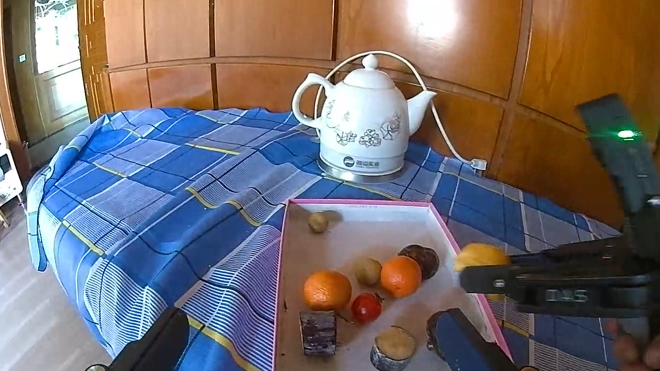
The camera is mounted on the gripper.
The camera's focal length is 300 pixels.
Operator: In a y-up frame laid over the photo, is the y component of the offset vector from the orange at pixel <401, 274> toward the white electric kettle negative or positive?
Robot: Positive
Operator: Towing the white electric kettle and the small red fruit at pixel <366, 306> away from the lens together, is the small red fruit at pixel <366, 306> the trailing one?
Robot: Yes
Operator: Which of the white electric kettle or the small red fruit at pixel <366, 306> would a ball rolled straight from the camera at constant speed hit first, if aimed at each in turn?
Robot: The small red fruit
Operator: With y growing downward, would a filter keeping objects whose y is greater than the y of the white electric kettle keep the orange at pixel <401, 274>?
Robot: Yes
